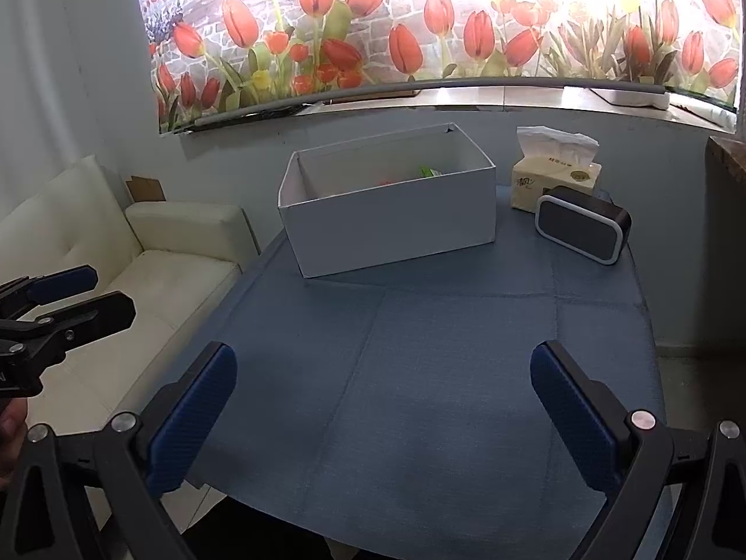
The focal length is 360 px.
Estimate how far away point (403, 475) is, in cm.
26.2
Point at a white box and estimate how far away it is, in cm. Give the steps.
Location: (355, 203)
Edge pixels: (282, 218), (495, 177)
Span in pixels = √((495 − 282)² + (218 − 177)²) = 217 px
Real span ≈ 28.0 cm
Distance from the camera = focal length × real span / span in pixels = 360 × 28.0 / 217 = 46.5 cm
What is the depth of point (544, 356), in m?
0.10
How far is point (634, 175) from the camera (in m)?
0.60
